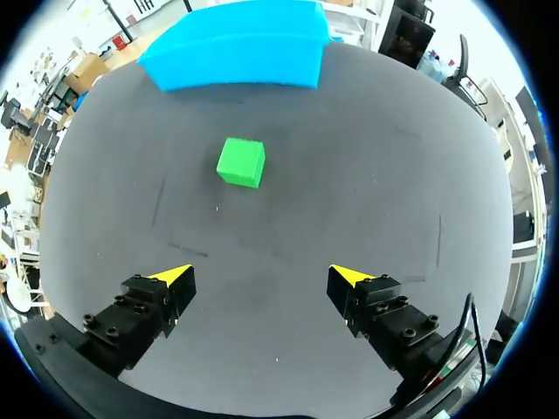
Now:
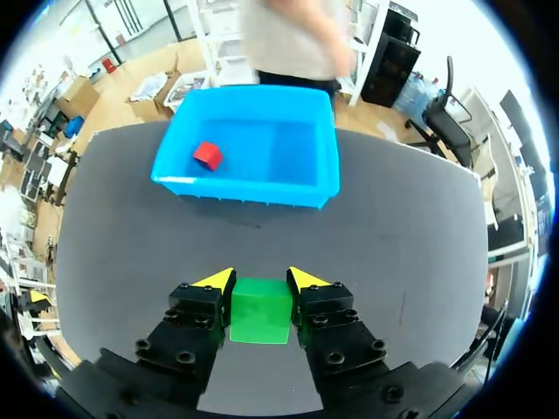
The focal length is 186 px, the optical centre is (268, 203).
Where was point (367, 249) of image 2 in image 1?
[380, 133]
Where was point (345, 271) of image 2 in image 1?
[353, 153]
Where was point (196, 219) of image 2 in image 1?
[173, 104]
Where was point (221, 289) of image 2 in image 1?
on the gripper
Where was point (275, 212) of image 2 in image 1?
[261, 87]
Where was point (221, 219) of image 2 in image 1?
[199, 99]
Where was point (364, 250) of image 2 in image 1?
[377, 134]
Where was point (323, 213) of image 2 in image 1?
[319, 90]
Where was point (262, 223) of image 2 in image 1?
[244, 97]
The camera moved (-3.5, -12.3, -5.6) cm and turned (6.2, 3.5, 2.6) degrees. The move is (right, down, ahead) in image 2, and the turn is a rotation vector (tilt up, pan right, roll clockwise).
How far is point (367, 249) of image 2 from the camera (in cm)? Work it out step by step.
Match in image 1: (380, 133)
Lens distortion: too large to triangulate
Depth by eye ≈ 22.7 cm
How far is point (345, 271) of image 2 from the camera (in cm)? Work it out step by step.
Match in image 1: (353, 153)
Lens distortion: too large to triangulate
Depth by eye ≈ 21.9 cm
